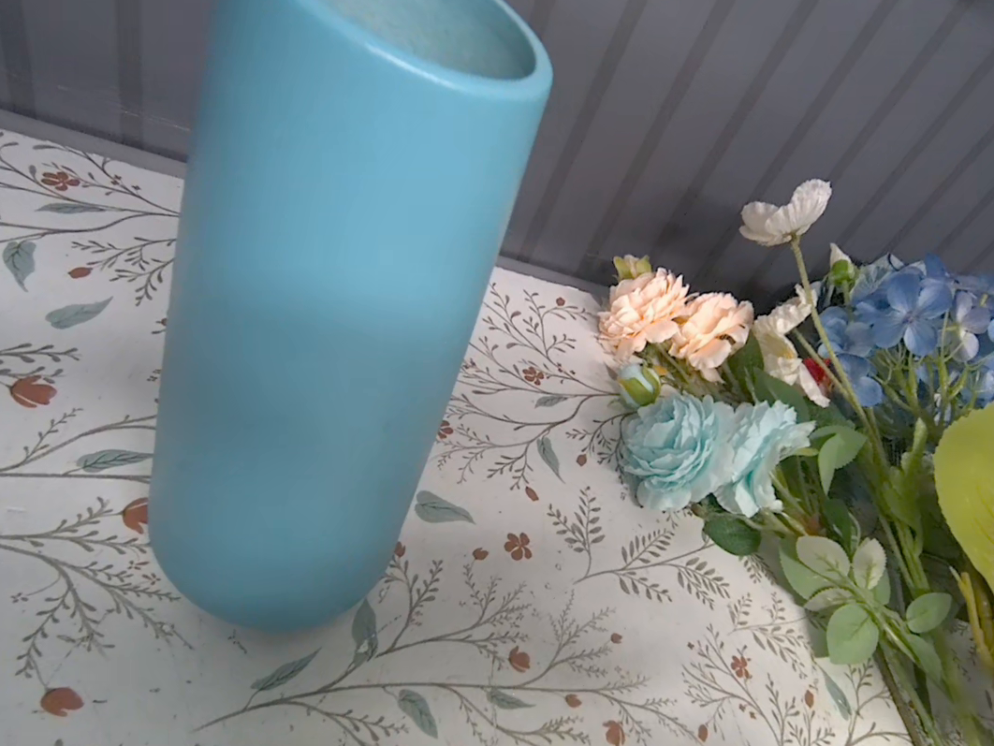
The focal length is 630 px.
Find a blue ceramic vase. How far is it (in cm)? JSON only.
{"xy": [380, 75], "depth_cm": 12.0}
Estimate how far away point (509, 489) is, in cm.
36.2
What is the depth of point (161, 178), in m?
0.384
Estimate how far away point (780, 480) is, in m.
0.415
